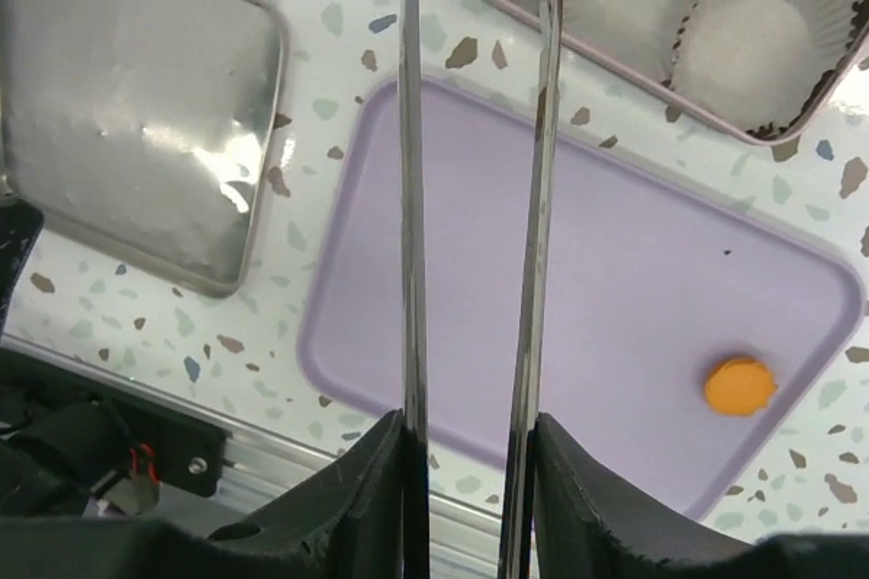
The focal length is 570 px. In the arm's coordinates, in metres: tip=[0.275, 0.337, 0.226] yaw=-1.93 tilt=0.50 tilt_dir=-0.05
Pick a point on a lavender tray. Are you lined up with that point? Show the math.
Lavender tray: at (669, 283)
Spot straight below the gripper: (531, 248)
Gap right in the picture ≈ 0.083 m
Gap up in the picture ≈ -0.018 m
Picture right, in the arm's axes = (cos(yaw), sin(yaw)) = (cos(-1.93), sin(-1.93)) = (-0.352, -0.936)
Picture up, in the arm's axes = (-sin(yaw), cos(yaw)) = (0.936, -0.352)
Move = gap right × picture right + gap up × picture up = 0.083 × (-0.352, -0.936) + (-0.018) × (0.936, -0.352) = (-0.046, -0.071) m
New position = tip + move = (0.275, 0.337) + (-0.046, -0.071) = (0.229, 0.266) m
Distance to move = √((-0.046)² + (-0.071)²) = 0.085 m
Lined up (within 0.02 m)? 0.085 ≥ 0.02, so no
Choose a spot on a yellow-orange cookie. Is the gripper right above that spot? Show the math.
Yellow-orange cookie: at (740, 388)
Spot straight below the gripper: (531, 248)
Gap right in the picture ≈ 0.130 m
Gap up in the picture ≈ -0.077 m
Picture right, in the arm's axes = (cos(yaw), sin(yaw)) = (cos(-1.93), sin(-1.93)) = (-0.352, -0.936)
Picture up, in the arm's axes = (-sin(yaw), cos(yaw)) = (0.936, -0.352)
Move = gap right × picture right + gap up × picture up = 0.130 × (-0.352, -0.936) + (-0.077) × (0.936, -0.352) = (-0.118, -0.095) m
New position = tip + move = (0.275, 0.337) + (-0.118, -0.095) = (0.157, 0.242) m
Distance to move = √((-0.118)² + (-0.095)²) = 0.151 m
Lined up (within 0.02 m)? 0.151 ≥ 0.02, so no
